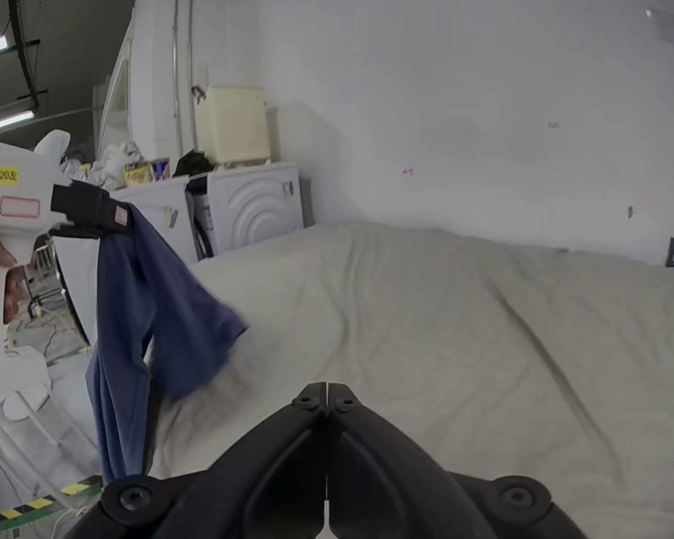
Of the two, the surface at (402,265) and the surface at (503,143), which is closest to the camera?

The surface at (402,265)

From the camera, how far is the surface at (255,228)?

Roughly 128.5 cm

Relative to the camera, is the blue shirt nearer than the surface at (315,70)? (Y/N)

Y

